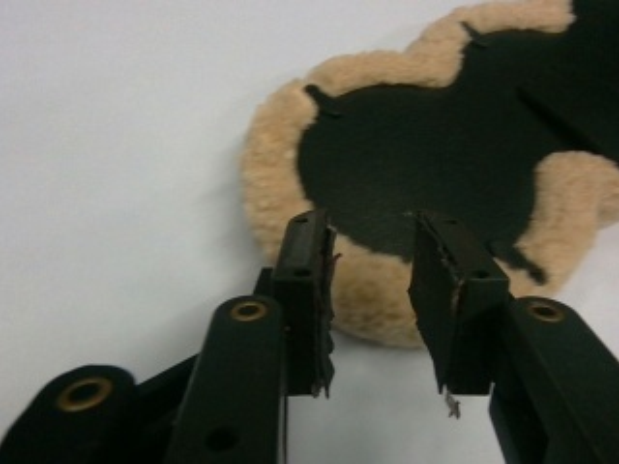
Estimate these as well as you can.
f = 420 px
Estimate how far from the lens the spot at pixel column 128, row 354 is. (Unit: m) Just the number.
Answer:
0.142
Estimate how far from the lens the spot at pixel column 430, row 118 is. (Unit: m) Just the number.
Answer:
0.170
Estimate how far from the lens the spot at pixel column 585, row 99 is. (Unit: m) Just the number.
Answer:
0.174
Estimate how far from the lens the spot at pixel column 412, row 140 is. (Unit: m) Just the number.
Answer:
0.164
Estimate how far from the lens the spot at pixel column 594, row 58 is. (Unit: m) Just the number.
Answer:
0.196
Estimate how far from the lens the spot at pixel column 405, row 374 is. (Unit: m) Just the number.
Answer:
0.139
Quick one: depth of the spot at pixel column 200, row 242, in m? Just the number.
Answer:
0.166
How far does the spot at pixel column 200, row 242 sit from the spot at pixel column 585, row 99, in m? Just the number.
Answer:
0.173
